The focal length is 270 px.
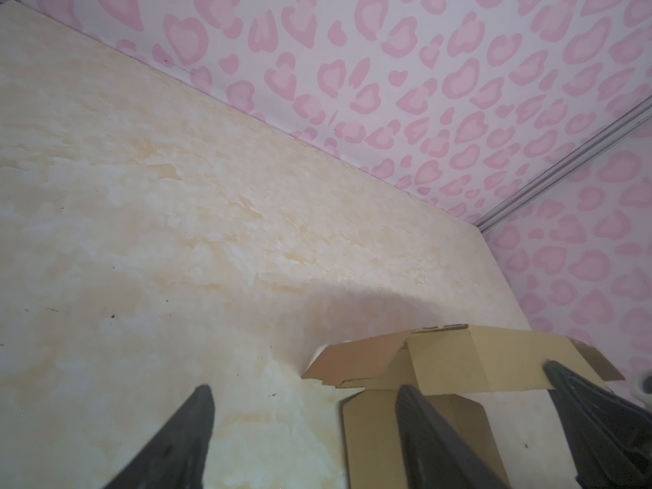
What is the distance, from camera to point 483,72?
22.81 inches

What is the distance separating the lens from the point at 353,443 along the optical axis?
28.6 cm

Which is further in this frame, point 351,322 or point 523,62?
point 523,62

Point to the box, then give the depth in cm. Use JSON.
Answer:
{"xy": [448, 360], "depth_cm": 21.9}

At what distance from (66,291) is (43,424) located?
0.324 feet

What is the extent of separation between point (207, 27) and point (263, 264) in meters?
0.401

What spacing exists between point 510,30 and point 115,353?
756 millimetres

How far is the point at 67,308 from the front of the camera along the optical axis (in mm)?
223

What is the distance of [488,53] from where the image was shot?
55.5 cm

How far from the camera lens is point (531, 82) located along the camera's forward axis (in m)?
0.606

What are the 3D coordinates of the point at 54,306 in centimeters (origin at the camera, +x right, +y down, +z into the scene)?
(-23.6, 5.0, 21.9)

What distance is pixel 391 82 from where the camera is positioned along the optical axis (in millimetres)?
568

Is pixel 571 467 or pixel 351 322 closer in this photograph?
pixel 351 322

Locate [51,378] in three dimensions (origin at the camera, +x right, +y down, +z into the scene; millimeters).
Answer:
(-214, 98, 195)

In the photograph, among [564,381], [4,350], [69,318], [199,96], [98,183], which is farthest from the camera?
[199,96]

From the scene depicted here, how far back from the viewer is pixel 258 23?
0.462 metres

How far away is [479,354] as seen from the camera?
0.216 meters

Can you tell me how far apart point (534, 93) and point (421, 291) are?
0.475 metres
